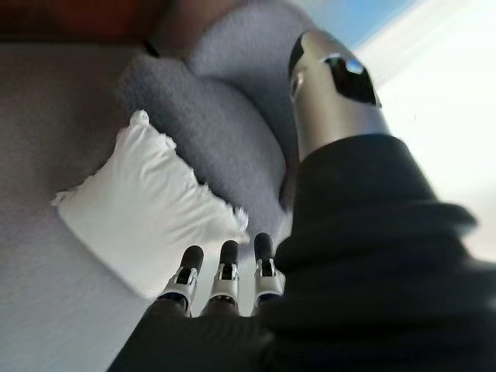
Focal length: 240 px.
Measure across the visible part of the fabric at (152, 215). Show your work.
Actual size: about 34.8 cm
Edges: (104, 263), (194, 174)
Size in the image = sqrt((194 - 104)^2 + (263 - 174)^2) = 127 px
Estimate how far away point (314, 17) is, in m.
1.12
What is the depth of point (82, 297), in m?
0.65
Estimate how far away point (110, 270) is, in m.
0.72
